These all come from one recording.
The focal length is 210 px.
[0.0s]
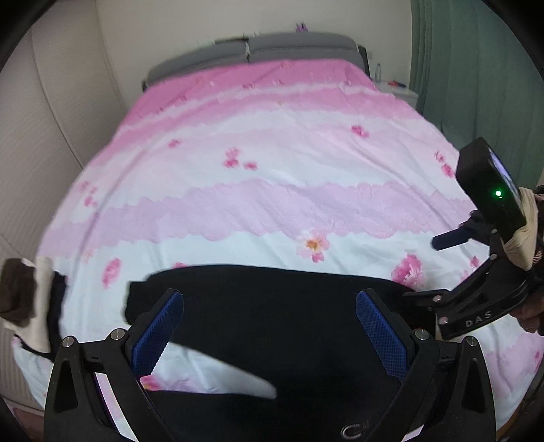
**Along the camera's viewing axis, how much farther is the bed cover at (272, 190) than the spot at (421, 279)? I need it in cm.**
About 12.8 centimeters.

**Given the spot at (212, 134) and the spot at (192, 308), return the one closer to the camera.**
The spot at (192, 308).

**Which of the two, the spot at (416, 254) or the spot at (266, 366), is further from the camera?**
The spot at (416, 254).

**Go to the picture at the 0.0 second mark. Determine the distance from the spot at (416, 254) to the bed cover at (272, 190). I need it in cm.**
About 30.2 centimeters.

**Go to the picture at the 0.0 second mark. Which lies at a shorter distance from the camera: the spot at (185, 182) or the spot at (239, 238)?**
The spot at (239, 238).

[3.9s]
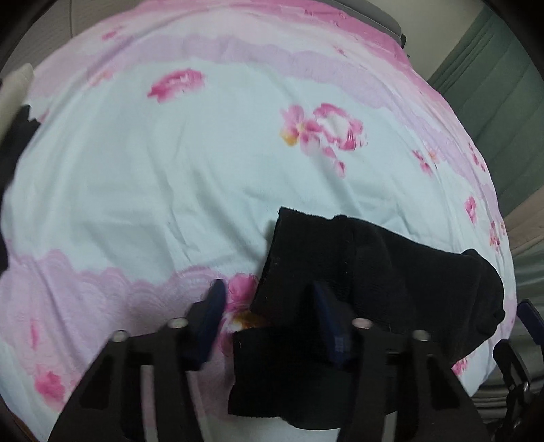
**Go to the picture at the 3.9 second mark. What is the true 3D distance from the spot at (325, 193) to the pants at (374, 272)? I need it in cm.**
About 8.7 centimeters.

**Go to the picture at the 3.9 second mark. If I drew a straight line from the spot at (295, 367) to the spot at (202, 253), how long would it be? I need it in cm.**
About 10.3 centimeters.

